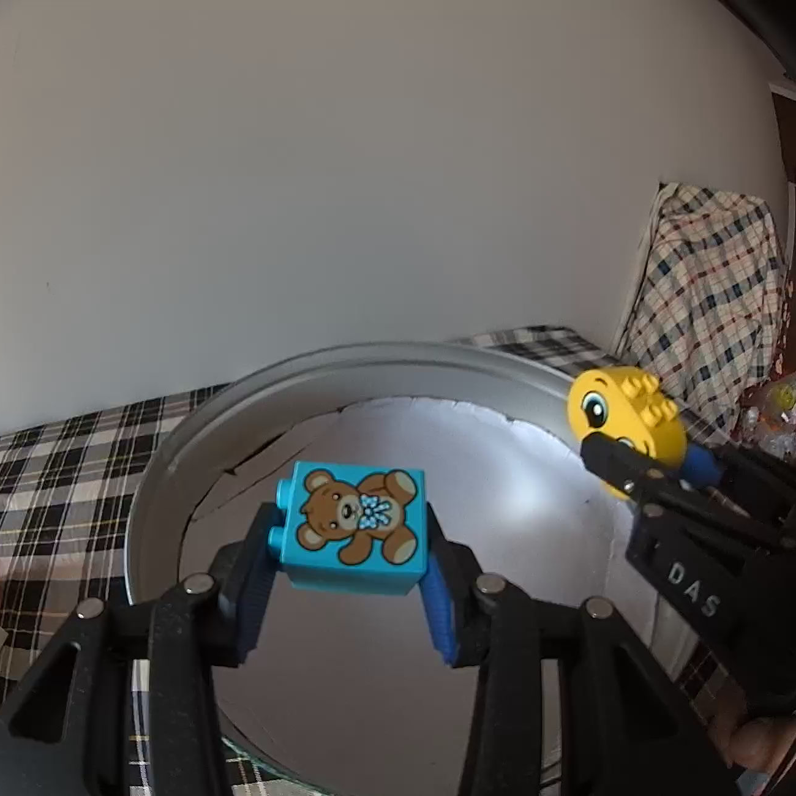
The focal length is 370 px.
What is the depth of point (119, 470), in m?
0.242
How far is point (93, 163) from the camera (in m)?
0.201
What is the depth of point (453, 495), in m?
0.213
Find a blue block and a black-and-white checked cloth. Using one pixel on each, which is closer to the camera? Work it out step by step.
Blue block: pixel (353, 531), depth ≈ 9.1 cm
Black-and-white checked cloth: pixel (47, 496), depth ≈ 21.4 cm
Comparison: 9.1 < 21.4
Closer to the camera: blue block
